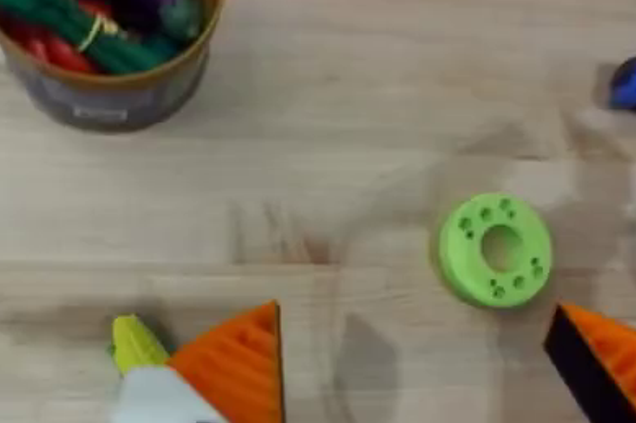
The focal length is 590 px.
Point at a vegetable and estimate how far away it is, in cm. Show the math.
Position in the image: (139, 342)
Endpoints: (111, 348), (156, 336)
Size in pixels = √((156 − 111)² + (348 − 336)²) = 47 px
Real size ≈ 3.0 cm
Depth = focal length × real size / size in pixels = 590 × 3.0 / 47 = 37.7 cm
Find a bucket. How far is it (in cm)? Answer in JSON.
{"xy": [100, 57], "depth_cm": 34.8}
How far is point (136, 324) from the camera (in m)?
0.382
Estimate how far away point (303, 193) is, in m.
0.439
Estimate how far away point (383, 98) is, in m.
0.463
